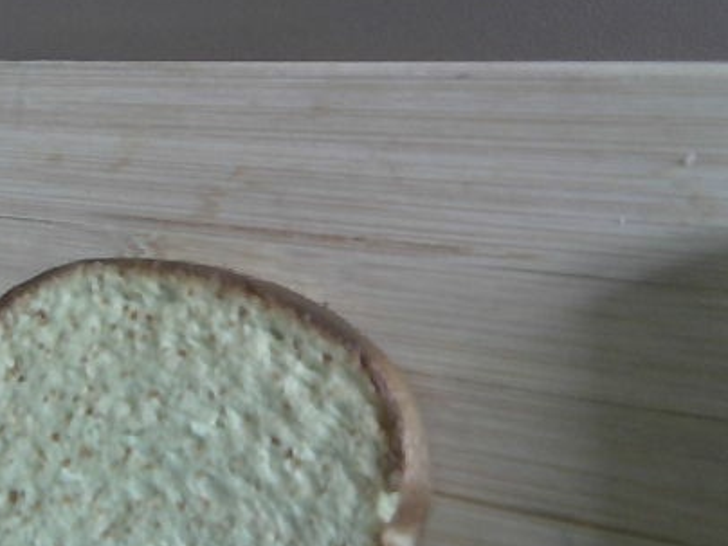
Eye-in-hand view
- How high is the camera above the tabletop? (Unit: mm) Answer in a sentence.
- The camera is at 181 mm.
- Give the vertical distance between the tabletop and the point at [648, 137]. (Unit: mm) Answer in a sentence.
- Its height is 16 mm.
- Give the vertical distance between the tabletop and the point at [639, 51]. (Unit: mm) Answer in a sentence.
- Its height is 0 mm.
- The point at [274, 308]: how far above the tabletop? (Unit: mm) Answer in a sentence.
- Its height is 44 mm.
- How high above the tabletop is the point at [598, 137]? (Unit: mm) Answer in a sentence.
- Its height is 16 mm.
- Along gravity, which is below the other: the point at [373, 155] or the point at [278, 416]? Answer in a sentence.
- It's the point at [373, 155].
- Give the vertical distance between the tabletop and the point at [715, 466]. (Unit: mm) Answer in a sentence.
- Its height is 19 mm.
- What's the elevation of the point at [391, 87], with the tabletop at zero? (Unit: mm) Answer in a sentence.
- Its height is 17 mm.
